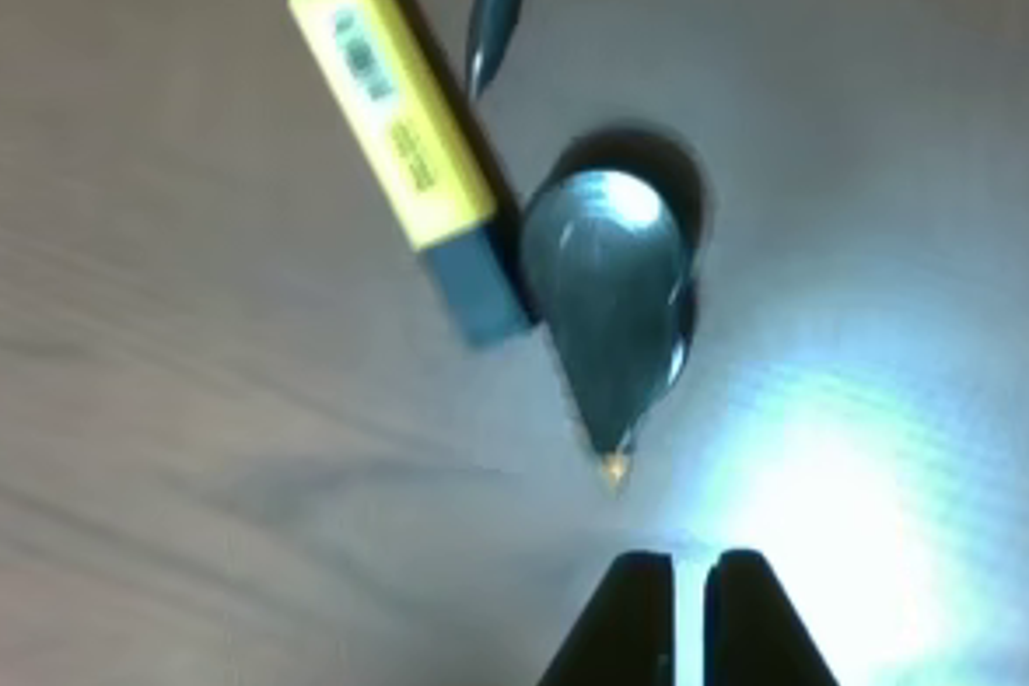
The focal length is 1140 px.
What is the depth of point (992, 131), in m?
0.28
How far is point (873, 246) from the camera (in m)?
0.30
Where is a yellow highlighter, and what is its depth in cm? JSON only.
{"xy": [348, 15], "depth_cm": 29.3}
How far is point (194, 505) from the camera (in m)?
0.37
